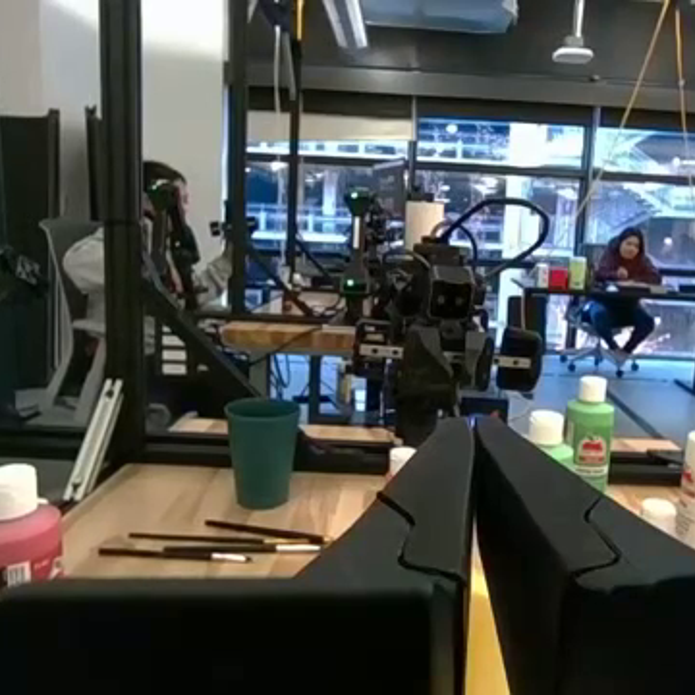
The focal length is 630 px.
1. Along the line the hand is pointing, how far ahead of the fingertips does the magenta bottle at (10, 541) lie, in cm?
17.8
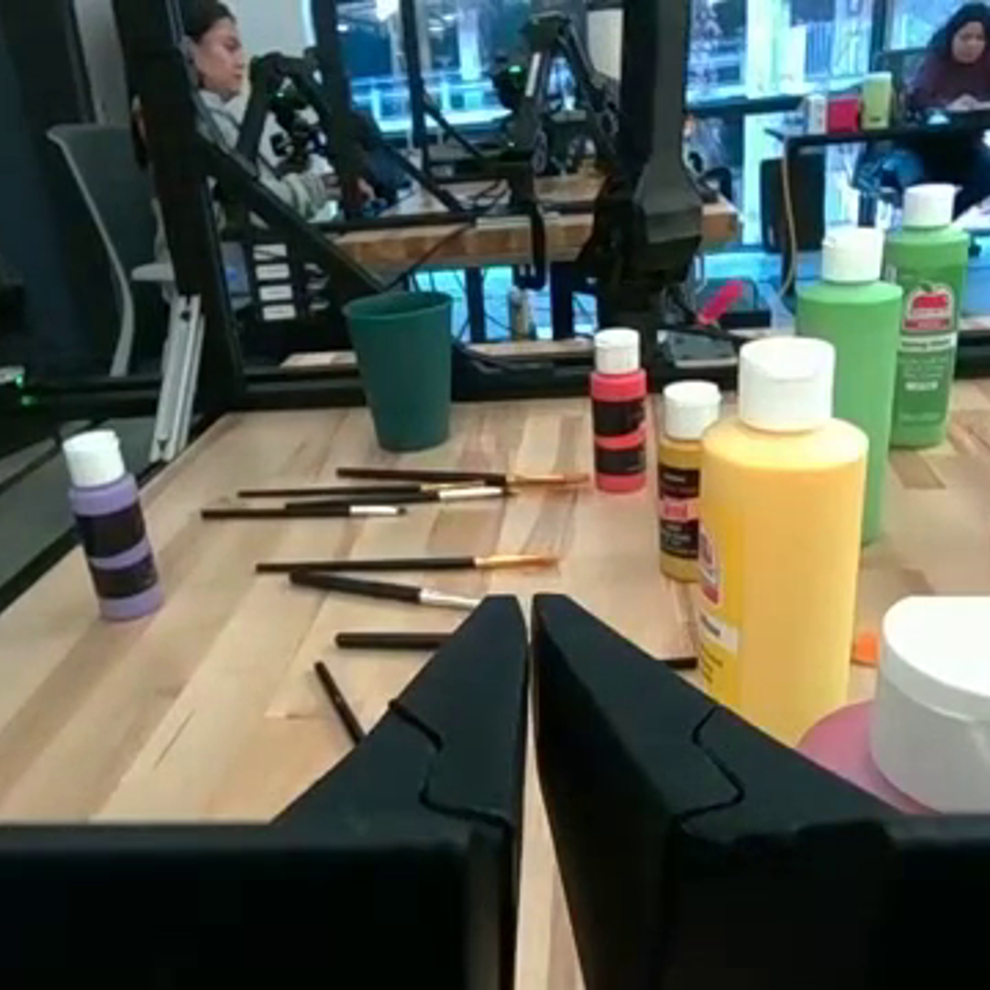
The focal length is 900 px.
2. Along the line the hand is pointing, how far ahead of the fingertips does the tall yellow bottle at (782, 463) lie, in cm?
14.9
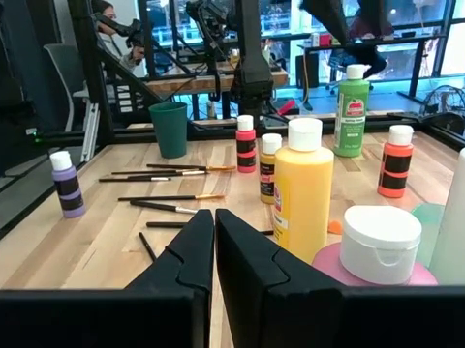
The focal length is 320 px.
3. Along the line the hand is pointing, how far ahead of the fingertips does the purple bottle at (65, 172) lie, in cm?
33.2
